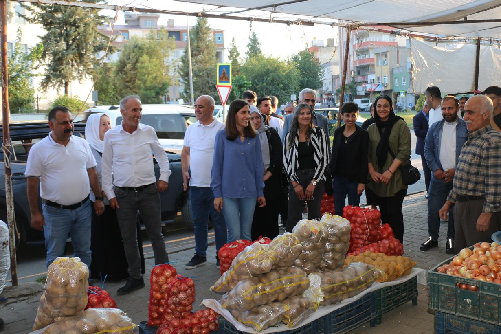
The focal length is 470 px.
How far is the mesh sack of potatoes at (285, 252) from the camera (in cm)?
360.5
